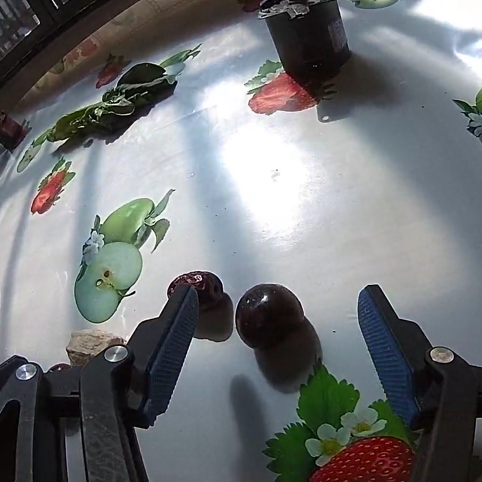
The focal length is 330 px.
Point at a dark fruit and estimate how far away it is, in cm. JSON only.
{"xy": [270, 313], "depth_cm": 11.4}
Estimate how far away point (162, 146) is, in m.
0.249
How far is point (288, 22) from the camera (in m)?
0.204
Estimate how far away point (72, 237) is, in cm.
21.9
